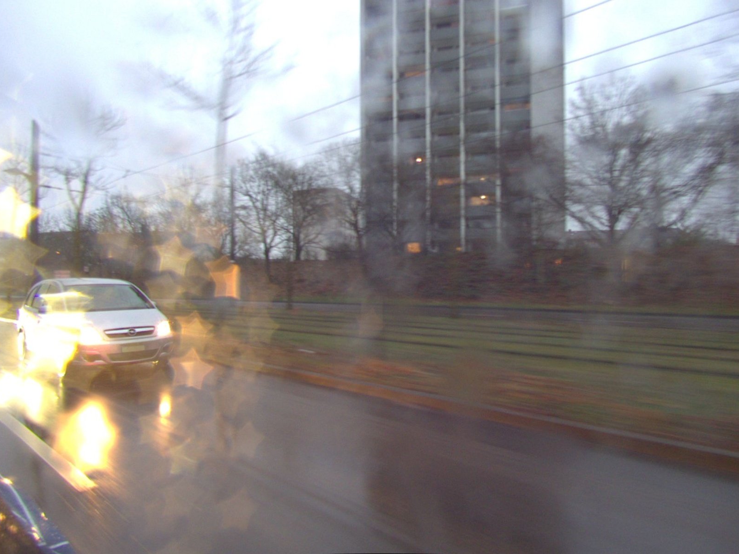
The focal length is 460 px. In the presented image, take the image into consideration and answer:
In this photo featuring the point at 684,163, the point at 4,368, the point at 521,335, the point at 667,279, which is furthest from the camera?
the point at 684,163

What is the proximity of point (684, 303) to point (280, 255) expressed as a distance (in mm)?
32109

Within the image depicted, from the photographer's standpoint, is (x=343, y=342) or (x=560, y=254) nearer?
(x=343, y=342)

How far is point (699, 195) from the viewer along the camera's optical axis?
27479mm

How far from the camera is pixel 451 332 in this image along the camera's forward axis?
1264 cm

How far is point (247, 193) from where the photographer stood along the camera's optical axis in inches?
1760

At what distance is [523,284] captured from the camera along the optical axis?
90.9 feet

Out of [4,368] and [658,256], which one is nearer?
[4,368]

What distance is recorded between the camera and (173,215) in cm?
5103

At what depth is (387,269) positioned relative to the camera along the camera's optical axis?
37.3m

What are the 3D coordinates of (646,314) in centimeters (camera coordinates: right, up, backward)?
(1213, -160, -1968)

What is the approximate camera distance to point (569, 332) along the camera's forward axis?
495 inches

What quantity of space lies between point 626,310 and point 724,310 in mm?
3718

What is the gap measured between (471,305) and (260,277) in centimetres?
2621

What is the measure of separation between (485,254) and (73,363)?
95.3 feet

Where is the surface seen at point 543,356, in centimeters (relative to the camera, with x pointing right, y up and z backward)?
(314, -138, -817)

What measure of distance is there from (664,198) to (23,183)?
3377 centimetres

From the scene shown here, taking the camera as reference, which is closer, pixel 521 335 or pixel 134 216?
pixel 521 335

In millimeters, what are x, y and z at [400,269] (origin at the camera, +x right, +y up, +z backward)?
(2520, 601, -36451)

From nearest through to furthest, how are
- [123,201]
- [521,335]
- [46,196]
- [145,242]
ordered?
[521,335] < [46,196] < [123,201] < [145,242]

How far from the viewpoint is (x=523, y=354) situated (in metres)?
8.41

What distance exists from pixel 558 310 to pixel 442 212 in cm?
1511

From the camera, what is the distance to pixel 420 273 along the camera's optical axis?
3457 cm
